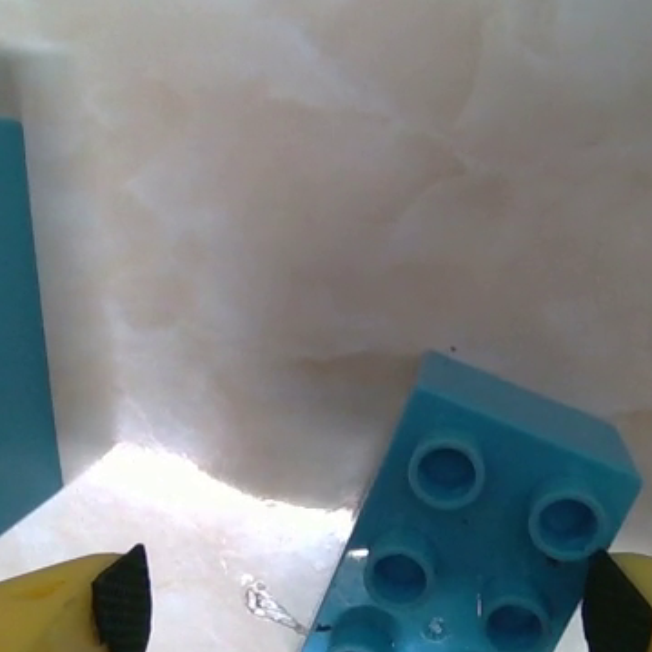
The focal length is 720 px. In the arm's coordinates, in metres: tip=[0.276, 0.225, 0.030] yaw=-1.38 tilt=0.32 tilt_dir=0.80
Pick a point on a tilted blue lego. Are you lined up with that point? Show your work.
Tilted blue lego: pixel (478, 574)
Spot straight below the gripper: (368, 579)
Error right in the picture ≈ 0.014 m
Error up in the picture ≈ 0.000 m
Picture right, in the arm's axes = (cos(yaw), sin(yaw)) = (cos(-1.38), sin(-1.38)) = (0.190, -0.982)
Picture up, in the arm's axes = (-sin(yaw), cos(yaw)) = (0.982, 0.190)
Move = error right · picture right + error up · picture up = 0.014 · (0.190, -0.982) + 0.000 · (0.982, 0.190) = (0.003, -0.014) m
New position = tip + move = (0.276, 0.225) + (0.003, -0.014) = (0.279, 0.211) m
Length of the move = √(0.003² + (-0.014)²) = 0.014 m
Lined up (within 0.02 m)? 0.014 < 0.02, so yes
